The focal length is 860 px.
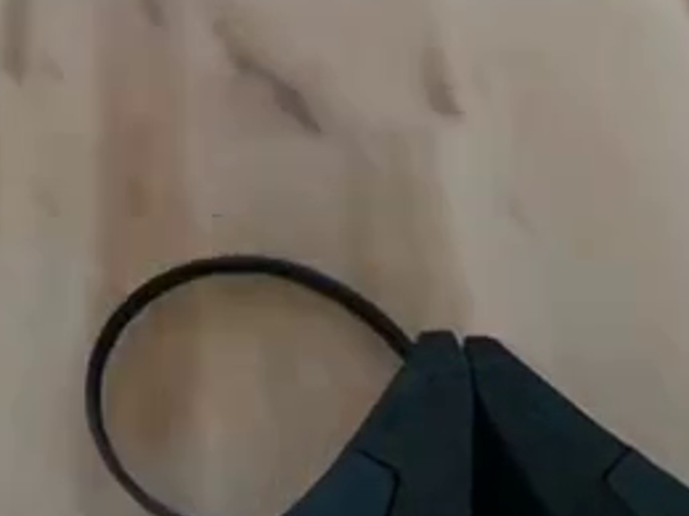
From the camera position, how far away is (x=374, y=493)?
0.217 feet

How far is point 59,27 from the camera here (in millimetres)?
180

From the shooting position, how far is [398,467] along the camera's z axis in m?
0.071

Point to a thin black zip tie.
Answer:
(157, 374)

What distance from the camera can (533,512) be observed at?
2.70 inches

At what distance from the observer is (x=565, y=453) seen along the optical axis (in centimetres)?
7.3

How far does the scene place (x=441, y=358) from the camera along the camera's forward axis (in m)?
0.098
